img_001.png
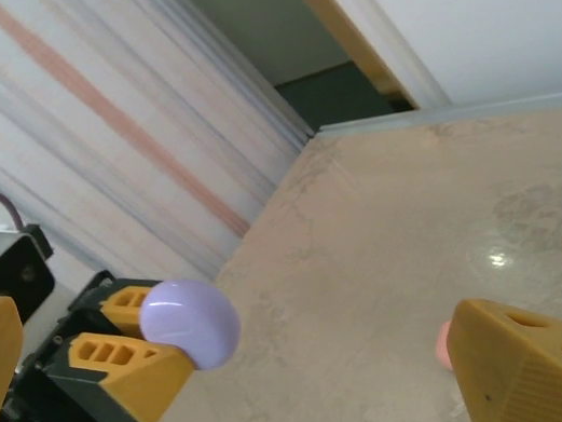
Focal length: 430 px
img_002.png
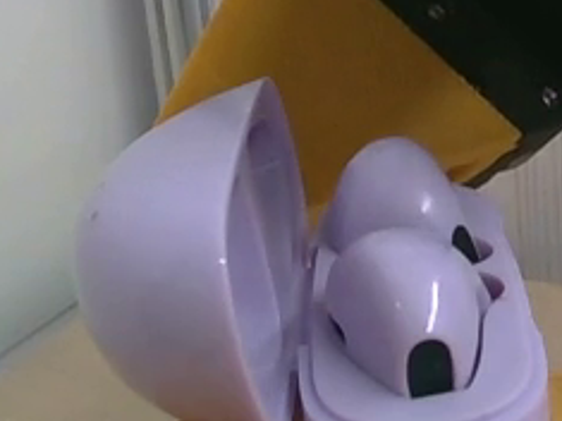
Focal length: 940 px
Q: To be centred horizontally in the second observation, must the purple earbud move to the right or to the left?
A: left
